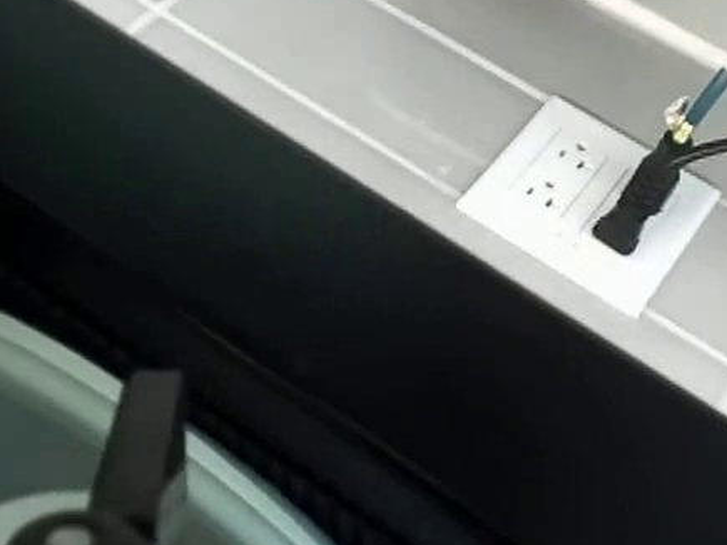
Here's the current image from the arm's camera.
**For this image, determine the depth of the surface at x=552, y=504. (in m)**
Close to 0.206 metres.

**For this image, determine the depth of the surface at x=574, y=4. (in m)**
Close to 0.781 metres.

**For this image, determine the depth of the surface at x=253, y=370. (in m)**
Close to 0.215 metres.

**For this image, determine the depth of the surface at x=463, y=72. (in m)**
Close to 0.733 metres.

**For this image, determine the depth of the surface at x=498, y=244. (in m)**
Close to 0.663 metres.

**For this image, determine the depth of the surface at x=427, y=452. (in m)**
Close to 0.208 metres.

